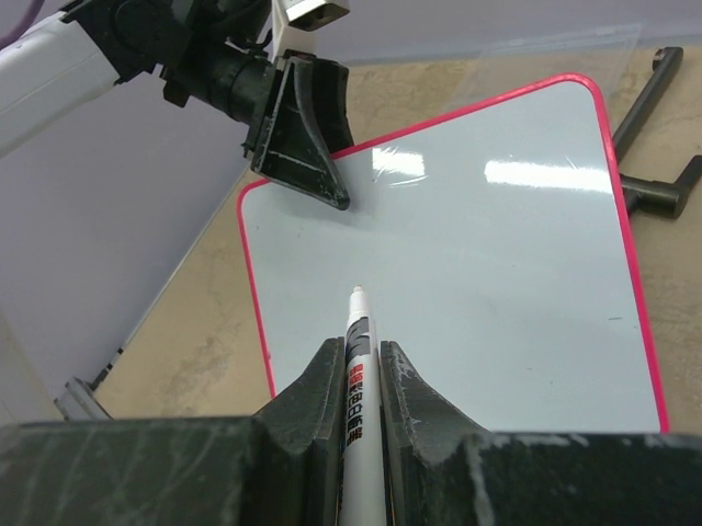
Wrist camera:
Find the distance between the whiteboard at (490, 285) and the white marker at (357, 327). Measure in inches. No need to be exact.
Approximately 10 in
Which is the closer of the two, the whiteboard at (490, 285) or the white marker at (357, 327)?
The white marker
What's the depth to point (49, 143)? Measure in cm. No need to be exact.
Approximately 71 cm
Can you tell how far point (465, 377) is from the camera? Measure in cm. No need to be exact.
Approximately 39 cm
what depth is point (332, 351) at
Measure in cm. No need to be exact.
Approximately 13 cm
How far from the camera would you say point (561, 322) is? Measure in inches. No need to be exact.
Approximately 14 in
